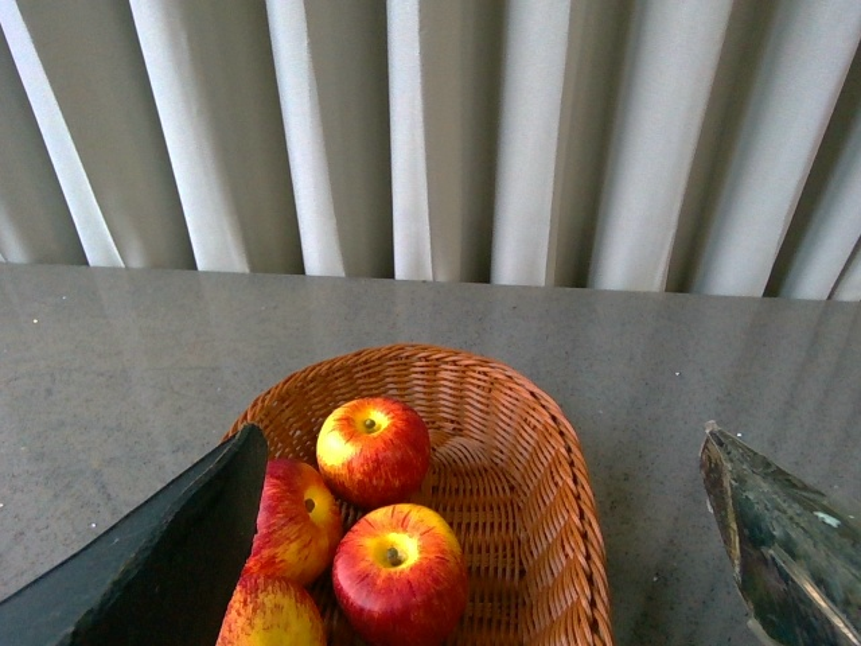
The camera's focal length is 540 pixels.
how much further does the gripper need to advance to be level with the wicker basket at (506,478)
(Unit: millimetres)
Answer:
Around 205 mm to go.
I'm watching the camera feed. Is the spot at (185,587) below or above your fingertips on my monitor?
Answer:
In the photo, the spot at (185,587) is below the fingertips.
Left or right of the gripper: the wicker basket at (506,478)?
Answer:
Easy: right.
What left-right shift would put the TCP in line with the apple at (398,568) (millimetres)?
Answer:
Roughly 24 mm left for the apple at (398,568).
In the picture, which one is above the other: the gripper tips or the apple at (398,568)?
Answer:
In the picture, the gripper tips are above the apple at (398,568).
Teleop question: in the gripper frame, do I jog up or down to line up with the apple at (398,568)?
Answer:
Move the gripper down.
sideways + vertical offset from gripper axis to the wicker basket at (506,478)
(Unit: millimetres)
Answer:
It's 47 mm right and 217 mm down.
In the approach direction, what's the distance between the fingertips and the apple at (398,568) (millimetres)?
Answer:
Roughly 91 mm.
